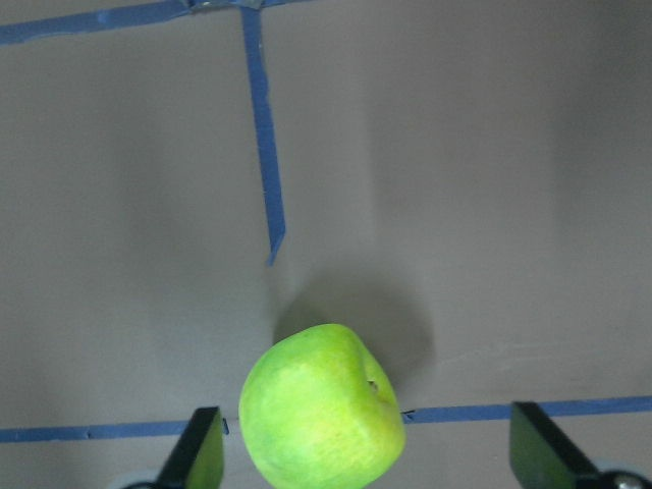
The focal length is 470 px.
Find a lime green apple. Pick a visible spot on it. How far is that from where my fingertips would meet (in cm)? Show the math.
Where the fingertips would meet: at (362, 415), depth: about 16.0 cm
Lime green apple: at (322, 423), depth: about 20.5 cm
Forward = object depth - fingertip depth = 20.5 - 16.0 = 4.5 cm
Right of the fingertips: about -1.4 cm
Down from the fingertips: about 2.0 cm
Straight-line distance = sqrt(forward^2 + right^2 + down^2) = sqrt(4.5^2 + (-1.4)^2 + 2.0^2) = 5.1 cm
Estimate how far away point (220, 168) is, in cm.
25.7
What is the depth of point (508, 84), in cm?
23.8
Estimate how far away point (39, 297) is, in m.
0.282
